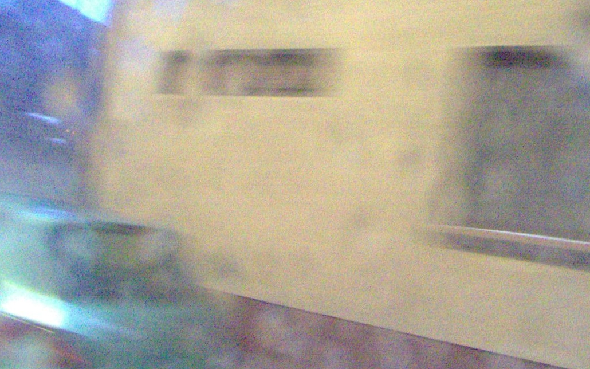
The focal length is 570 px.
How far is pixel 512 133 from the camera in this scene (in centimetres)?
475

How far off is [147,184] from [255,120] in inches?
57.2

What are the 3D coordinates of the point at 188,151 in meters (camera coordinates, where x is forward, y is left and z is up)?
(5.99, 1.13, 0.33)

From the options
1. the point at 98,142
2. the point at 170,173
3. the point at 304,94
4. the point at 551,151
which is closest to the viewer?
the point at 551,151

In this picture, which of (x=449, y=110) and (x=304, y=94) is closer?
(x=449, y=110)

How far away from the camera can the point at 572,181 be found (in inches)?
178

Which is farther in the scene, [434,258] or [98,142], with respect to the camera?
[98,142]

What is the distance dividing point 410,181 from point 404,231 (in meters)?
0.42

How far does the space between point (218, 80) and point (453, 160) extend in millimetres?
2592

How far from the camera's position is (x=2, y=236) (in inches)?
114

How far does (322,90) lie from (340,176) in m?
0.86

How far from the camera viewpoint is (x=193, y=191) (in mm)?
5887

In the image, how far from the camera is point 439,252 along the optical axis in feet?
15.4

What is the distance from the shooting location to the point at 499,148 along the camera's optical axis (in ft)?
15.7

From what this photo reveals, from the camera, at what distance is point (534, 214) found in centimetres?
457

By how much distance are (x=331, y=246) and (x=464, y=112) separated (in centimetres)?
160

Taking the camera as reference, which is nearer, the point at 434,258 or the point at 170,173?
the point at 434,258

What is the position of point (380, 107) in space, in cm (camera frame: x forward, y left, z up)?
(506, -76, 65)

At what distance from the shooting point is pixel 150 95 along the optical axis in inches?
249

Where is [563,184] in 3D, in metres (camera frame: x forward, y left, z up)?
(4.52, -2.13, -0.01)

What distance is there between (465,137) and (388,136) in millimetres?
648

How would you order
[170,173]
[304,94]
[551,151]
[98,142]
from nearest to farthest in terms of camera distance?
[551,151]
[304,94]
[170,173]
[98,142]

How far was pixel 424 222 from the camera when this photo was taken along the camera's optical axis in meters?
4.76
